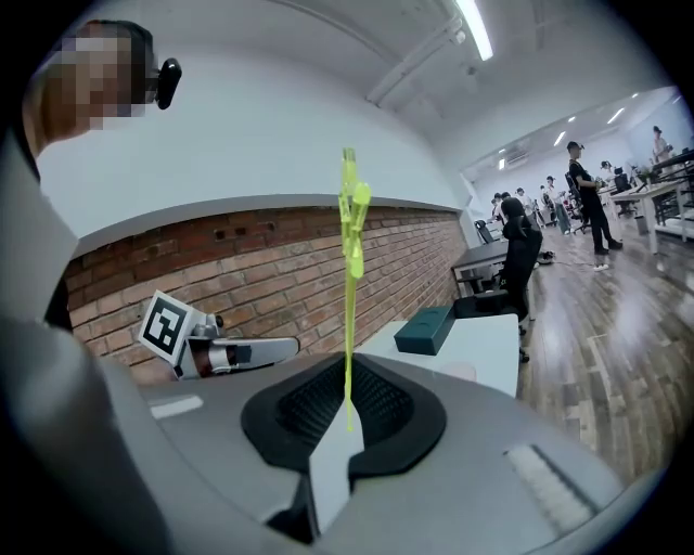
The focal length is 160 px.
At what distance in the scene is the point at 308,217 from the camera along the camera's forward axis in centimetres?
71.2

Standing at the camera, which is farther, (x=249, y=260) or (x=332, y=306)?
(x=332, y=306)

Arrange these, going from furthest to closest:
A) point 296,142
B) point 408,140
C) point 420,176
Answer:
point 408,140 → point 420,176 → point 296,142

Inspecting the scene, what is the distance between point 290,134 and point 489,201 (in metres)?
4.47

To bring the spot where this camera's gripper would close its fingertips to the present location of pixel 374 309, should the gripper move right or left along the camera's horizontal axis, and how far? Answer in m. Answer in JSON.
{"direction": "right", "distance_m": 0.133}

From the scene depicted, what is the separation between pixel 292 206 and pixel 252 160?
232mm

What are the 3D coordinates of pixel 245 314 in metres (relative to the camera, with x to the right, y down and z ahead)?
(-0.349, 0.137, 0.480)

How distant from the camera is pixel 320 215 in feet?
2.47

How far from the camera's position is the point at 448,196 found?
189.9 centimetres

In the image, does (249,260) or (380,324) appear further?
(380,324)

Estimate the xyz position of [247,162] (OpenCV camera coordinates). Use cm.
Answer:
(-35.7, -38.8, 44.6)

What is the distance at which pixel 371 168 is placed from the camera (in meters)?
0.88

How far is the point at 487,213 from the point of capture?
313.0 centimetres

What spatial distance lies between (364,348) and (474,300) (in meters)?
1.18

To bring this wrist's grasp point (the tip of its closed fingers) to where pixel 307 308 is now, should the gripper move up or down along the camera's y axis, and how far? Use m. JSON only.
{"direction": "down", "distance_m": 0.083}

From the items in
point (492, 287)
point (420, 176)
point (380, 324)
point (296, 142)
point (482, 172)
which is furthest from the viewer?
point (482, 172)

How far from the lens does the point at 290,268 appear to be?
61.3 centimetres

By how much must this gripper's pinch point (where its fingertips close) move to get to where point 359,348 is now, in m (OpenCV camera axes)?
(0.048, 0.288, 0.595)

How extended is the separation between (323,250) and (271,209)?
28.4cm

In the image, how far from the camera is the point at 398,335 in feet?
1.82

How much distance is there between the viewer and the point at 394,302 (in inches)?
36.85

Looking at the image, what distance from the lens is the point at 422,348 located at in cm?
48.3

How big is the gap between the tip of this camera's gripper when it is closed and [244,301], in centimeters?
51.7

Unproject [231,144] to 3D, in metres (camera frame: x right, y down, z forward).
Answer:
(-0.426, -0.462, 0.414)

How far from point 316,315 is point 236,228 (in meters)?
0.45

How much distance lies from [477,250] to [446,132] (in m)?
2.17

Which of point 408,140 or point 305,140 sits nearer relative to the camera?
point 305,140
